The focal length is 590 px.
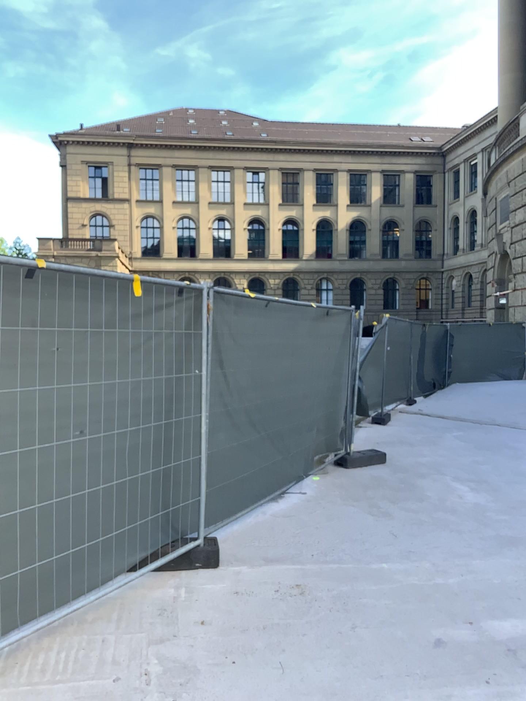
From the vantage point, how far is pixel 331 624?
3312 millimetres

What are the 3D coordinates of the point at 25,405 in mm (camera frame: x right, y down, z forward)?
(-1272, 335, 3150)

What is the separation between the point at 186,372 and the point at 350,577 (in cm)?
184

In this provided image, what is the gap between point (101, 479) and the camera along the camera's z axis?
12.3 ft

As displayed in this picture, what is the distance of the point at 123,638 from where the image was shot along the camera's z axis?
3090mm

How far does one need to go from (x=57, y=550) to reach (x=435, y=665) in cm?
213

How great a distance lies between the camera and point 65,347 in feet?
10.9

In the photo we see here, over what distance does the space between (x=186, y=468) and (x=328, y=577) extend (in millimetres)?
1304

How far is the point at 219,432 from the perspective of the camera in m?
4.76

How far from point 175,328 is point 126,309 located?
0.58 m

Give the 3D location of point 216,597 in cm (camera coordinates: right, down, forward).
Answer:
(-28, 156, 360)

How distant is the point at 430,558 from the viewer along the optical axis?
4297 millimetres

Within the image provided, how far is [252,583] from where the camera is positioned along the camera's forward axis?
3.82 metres

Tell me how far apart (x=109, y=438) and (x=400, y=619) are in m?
2.07

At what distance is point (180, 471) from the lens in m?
4.43

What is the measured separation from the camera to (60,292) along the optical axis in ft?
10.3

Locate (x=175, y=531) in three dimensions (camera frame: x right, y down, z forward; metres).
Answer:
(-0.64, 1.39, 4.33)
